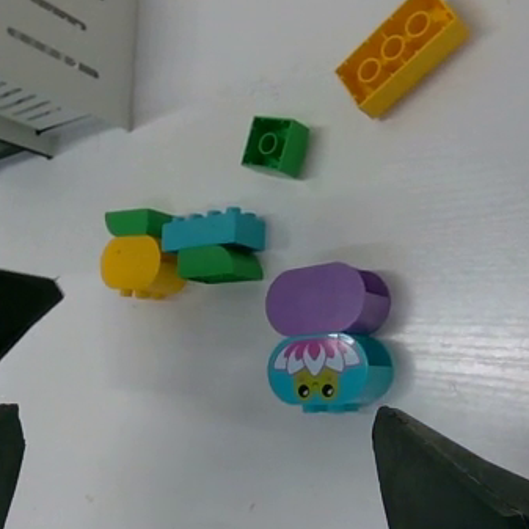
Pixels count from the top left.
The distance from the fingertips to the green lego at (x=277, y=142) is 10.6 inches.
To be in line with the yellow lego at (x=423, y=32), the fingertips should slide 4.3 inches to the right.
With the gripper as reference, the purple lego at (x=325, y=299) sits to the right.
